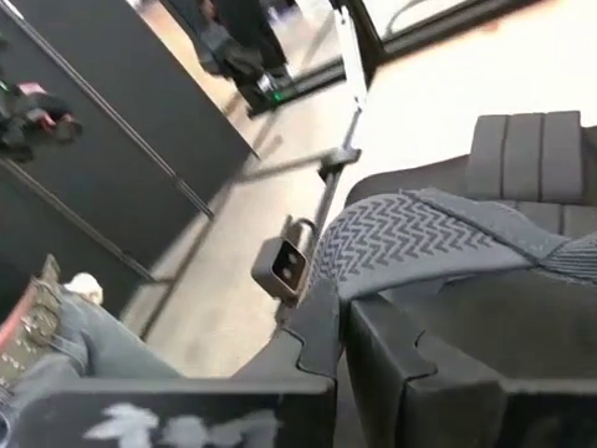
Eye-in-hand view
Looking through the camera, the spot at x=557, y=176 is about 0.26 m away.
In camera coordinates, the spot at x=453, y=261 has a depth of 0.09 m.
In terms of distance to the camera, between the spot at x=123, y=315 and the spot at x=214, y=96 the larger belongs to the spot at x=214, y=96.
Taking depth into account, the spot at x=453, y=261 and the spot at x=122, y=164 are 2.60 m apart.
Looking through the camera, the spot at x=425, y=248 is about 0.10 m away.
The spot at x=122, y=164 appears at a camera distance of 2.42 m.
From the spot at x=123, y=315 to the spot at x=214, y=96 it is 1.68 m.
